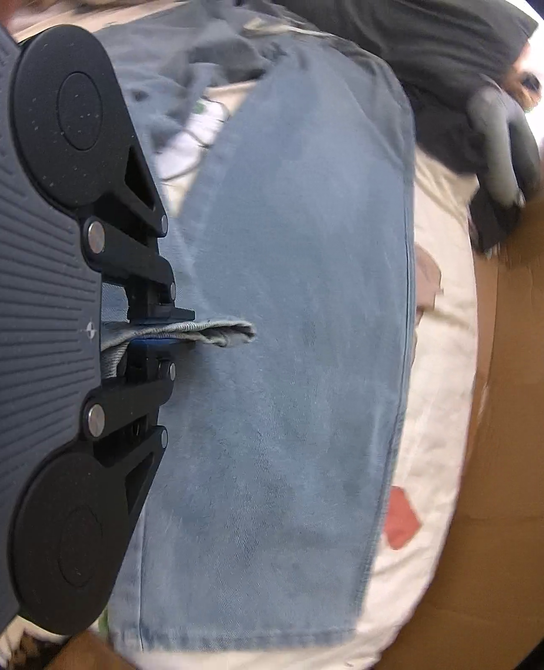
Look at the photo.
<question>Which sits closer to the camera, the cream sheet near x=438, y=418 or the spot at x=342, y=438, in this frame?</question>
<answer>spot at x=342, y=438</answer>
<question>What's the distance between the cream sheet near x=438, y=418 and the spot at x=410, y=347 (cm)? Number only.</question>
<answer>9.0</answer>
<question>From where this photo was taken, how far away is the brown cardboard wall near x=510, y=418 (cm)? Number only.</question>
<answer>30.7</answer>
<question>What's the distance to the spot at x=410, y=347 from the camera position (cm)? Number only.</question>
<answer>27.6</answer>
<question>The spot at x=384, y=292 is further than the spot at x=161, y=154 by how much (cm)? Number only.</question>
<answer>5.0</answer>
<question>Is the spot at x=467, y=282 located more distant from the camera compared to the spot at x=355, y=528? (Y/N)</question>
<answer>Y</answer>
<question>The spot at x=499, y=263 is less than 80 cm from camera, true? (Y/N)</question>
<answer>Y</answer>
